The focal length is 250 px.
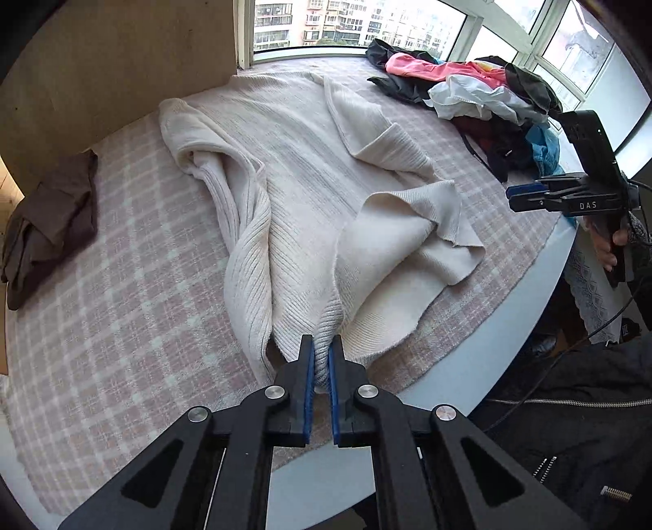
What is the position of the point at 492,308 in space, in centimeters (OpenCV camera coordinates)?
(21.4, 3.9, 26.5)

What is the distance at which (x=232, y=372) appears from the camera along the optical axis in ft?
0.66

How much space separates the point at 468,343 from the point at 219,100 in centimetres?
54.7

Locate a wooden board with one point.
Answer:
[102, 61]

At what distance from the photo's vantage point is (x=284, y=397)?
0.07 metres

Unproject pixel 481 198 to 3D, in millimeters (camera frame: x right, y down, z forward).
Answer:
(263, -131, 342)

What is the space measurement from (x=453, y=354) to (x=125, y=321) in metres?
0.35

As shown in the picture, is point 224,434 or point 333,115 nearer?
point 224,434

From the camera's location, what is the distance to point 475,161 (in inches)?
15.17

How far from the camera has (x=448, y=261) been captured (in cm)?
25.9

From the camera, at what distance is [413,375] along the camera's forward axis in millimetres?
222

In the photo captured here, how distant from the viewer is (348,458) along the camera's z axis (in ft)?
0.60

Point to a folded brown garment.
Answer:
[53,220]

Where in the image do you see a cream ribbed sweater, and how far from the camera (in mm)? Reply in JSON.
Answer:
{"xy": [309, 195], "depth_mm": 278}

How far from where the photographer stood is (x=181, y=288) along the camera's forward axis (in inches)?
8.75

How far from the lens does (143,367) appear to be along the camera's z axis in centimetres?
18.5

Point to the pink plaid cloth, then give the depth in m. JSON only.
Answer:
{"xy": [122, 305], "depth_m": 0.203}

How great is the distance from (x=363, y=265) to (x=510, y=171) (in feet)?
1.66

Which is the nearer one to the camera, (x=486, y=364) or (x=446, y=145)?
(x=486, y=364)

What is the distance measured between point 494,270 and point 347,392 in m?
0.31

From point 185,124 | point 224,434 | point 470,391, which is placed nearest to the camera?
point 224,434
